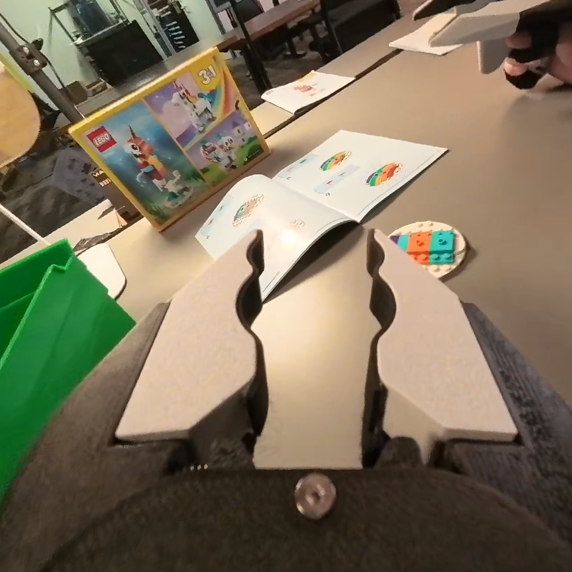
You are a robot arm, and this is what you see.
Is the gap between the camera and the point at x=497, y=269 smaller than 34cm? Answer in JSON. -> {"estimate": true}
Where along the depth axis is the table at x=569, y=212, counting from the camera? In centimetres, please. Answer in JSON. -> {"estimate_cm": 21.2}
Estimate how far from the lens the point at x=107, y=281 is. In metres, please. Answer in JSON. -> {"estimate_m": 0.418}
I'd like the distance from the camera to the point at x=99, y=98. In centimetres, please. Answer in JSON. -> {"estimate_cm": 230.0}
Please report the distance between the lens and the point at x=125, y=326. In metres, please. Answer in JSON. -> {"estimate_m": 0.303}
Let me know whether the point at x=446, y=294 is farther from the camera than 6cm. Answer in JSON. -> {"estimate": true}
